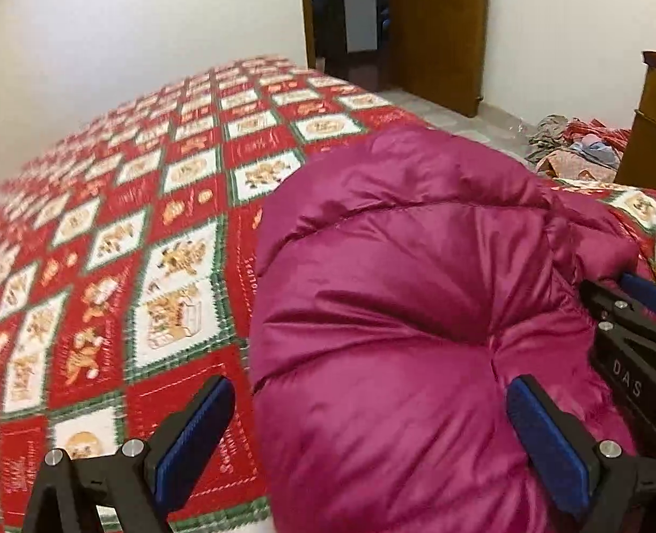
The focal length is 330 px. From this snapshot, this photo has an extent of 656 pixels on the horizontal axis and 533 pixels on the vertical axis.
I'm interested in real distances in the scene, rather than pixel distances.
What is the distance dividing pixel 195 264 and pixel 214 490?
0.153 meters

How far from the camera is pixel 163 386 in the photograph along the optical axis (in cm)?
16.4

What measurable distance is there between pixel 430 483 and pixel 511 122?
6.132ft

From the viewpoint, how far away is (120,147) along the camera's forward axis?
0.452m

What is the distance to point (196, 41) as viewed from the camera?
1.352 meters

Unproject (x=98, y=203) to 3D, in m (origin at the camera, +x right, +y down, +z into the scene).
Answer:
(-0.274, -0.077, 0.320)

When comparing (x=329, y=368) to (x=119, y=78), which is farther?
(x=119, y=78)

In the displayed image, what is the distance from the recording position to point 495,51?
4.400ft

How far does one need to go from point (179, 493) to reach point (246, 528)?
73 millimetres

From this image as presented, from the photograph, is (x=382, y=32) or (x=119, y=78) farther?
(x=382, y=32)

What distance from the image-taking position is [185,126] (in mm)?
450

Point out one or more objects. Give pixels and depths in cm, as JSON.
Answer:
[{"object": "bedspread", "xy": [114, 245], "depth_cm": 25.9}]

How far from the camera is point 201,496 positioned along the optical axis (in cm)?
12.0

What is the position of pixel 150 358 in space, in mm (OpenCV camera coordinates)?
(-111, 54, 178)

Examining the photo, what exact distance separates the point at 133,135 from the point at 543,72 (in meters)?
1.650

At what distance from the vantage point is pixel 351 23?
2697 millimetres

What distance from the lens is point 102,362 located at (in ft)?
0.585

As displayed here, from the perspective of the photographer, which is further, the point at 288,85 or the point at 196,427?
the point at 288,85
